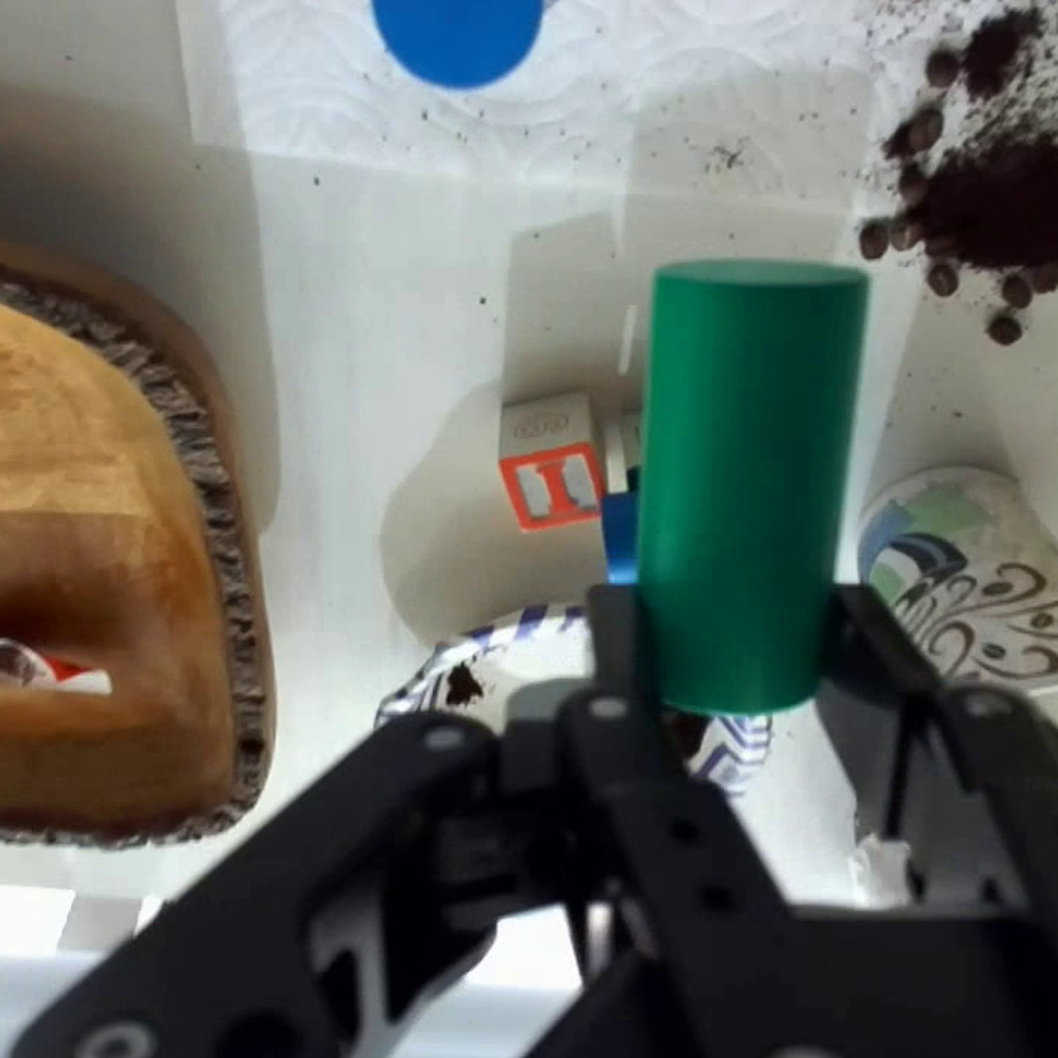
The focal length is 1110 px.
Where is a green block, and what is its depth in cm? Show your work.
Position in the image: (752, 440)
Edges: (630, 472), (842, 499)
Size in pixels = sqrt((842 - 630)^2 + (499 - 472)^2) = 214 px
Real size ≈ 2.9 cm
Depth = focal length * real size / size in pixels = 1110 * 2.9 / 214 = 15.0 cm
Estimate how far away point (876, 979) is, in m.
0.089
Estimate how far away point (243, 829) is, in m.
0.506
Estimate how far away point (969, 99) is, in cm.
29.7
